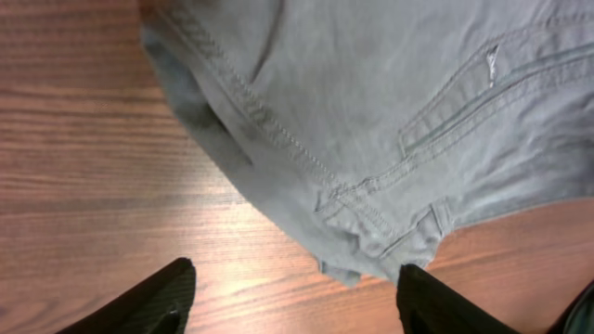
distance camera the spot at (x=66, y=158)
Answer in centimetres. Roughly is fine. Somewhere near 18 centimetres.
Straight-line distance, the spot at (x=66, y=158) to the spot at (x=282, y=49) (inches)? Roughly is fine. The distance is about 6 inches.
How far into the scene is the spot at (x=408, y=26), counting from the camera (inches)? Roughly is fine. Estimated at 7 inches.
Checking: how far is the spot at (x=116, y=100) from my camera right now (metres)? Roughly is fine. I'd say 0.17 metres.
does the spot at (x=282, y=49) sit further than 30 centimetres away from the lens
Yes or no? no
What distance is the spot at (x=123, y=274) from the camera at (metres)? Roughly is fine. About 0.23 metres.
